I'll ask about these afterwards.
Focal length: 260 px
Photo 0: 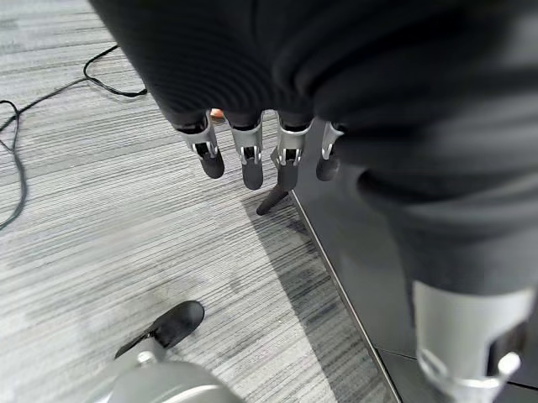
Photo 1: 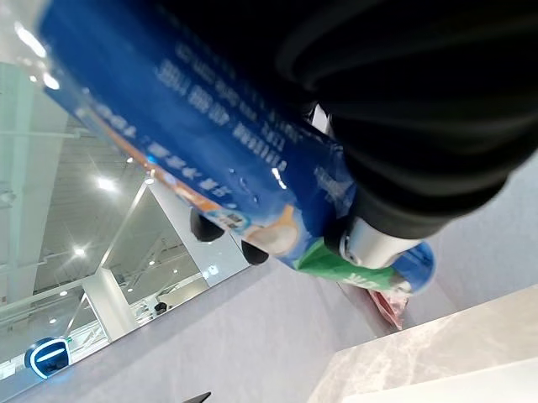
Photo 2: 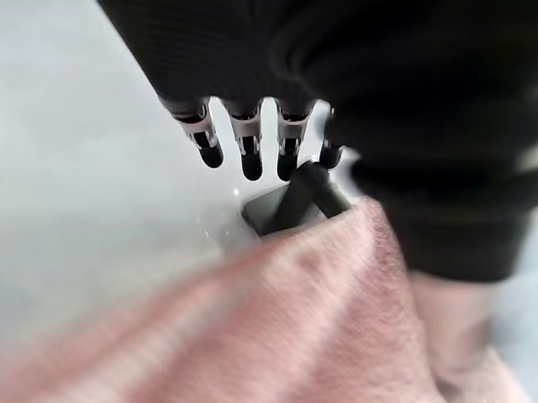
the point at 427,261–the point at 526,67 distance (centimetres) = 6
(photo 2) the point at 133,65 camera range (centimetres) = 30
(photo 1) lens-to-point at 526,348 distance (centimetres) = 32
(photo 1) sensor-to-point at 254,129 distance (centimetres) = 9
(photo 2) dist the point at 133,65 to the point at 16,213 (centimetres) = 21
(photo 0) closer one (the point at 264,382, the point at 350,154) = point at 350,154
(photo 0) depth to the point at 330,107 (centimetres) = 6
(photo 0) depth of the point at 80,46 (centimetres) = 59
